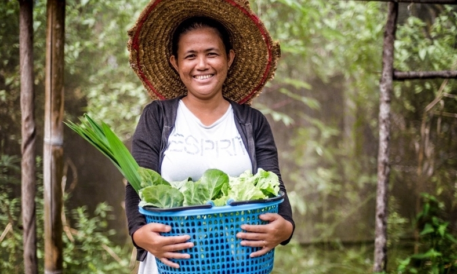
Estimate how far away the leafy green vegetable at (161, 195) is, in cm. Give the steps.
Edges: (139, 196), (183, 196)
Real size ≈ 14.7 cm
Size in pixels = 183 - 139 = 44 px
Focal length ≈ 410 px
Depth = focal length · real size / size in pixels = 410 · 14.7 / 44 = 137.0 cm
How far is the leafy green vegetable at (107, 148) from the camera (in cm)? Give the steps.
Edges: (68, 120), (140, 189)
Real size ≈ 36.8 cm
Size in pixels = √((140 - 68)² + (189 - 120)²) = 100 px
Depth = focal length · real size / size in pixels = 410 · 36.8 / 100 = 150.9 cm
